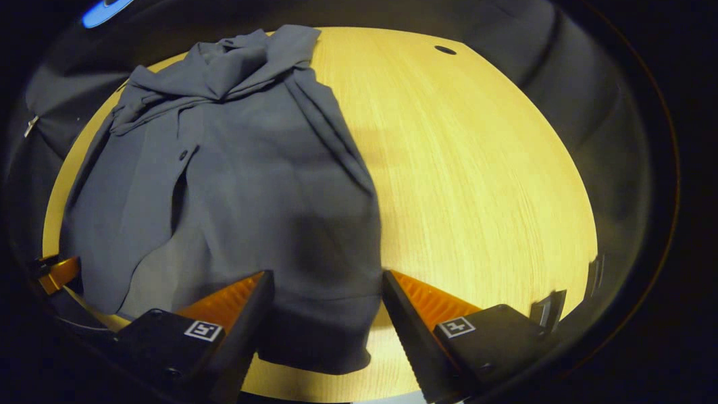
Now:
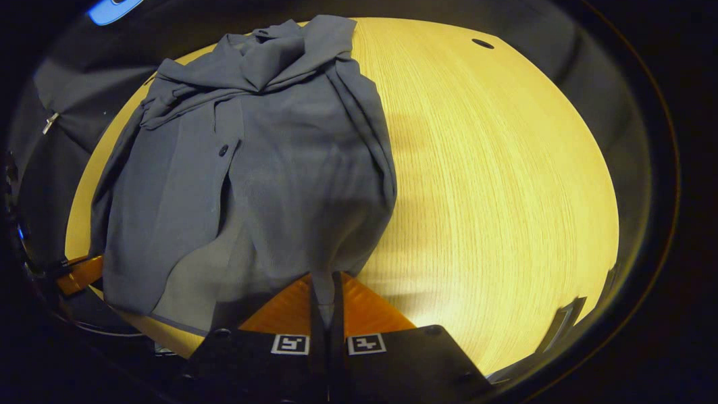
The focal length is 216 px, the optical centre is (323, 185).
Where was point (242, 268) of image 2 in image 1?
[198, 267]
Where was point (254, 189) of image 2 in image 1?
[210, 190]
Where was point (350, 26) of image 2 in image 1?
[313, 36]
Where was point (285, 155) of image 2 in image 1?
[238, 158]
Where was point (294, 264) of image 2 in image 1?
[247, 263]
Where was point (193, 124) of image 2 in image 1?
[159, 130]
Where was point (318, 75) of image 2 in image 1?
[277, 83]
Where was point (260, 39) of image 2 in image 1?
[225, 48]
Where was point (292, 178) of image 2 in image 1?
[243, 179]
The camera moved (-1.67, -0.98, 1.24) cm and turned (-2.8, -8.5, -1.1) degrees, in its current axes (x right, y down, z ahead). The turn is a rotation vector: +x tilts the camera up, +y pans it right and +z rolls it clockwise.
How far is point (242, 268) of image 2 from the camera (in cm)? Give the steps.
Same point in image 1: (198, 267)
Lens distortion: too large to triangulate
Depth ~ 15.1 cm
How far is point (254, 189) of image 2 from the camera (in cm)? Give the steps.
Same point in image 1: (210, 190)
Lens distortion: too large to triangulate
Depth ~ 17.5 cm
